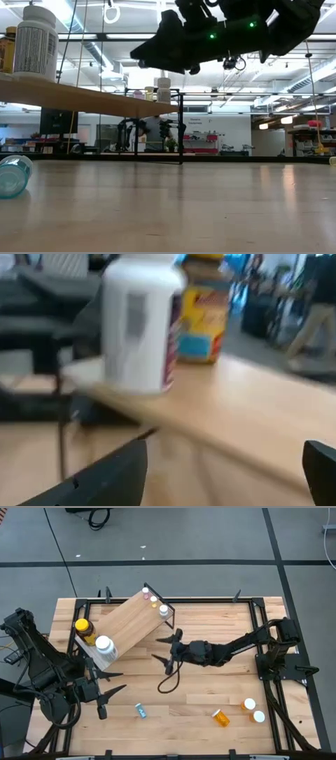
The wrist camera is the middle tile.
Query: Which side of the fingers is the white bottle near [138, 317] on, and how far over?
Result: left by 56 millimeters
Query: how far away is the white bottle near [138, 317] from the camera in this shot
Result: 215 millimeters
